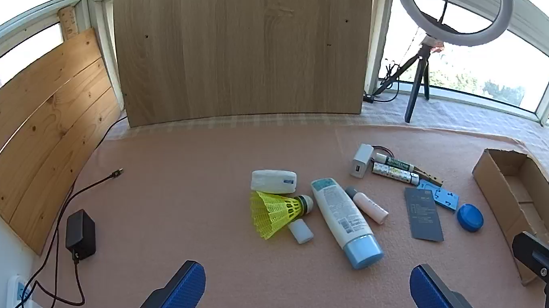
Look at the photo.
(1) If the small pink bottle at 367,204 were knocked straight sideways toward the closer of the photo's left and right edges, which edge would it head for, left or right?
Solution: Right.
(2) If the wrist camera were aimed at the blue round lid, which way should it pan to aim at the yellow shuttlecock, left or right?
Solution: Left.
(3) To set a sponge in the same half of the image as the white charger, should the robot put it in the right or left half?
Solution: Right.
(4) Using top-left origin pixel coordinates, which of the white charger or the white-and-blue lotion tube has the minimum vertical coordinate?
Solution: The white charger.
(5) Claim one: the blue round lid sits left of the yellow shuttlecock. Claim two: the blue round lid sits right of the yellow shuttlecock. Which claim is false, the second claim or the first claim?
Solution: The first claim.
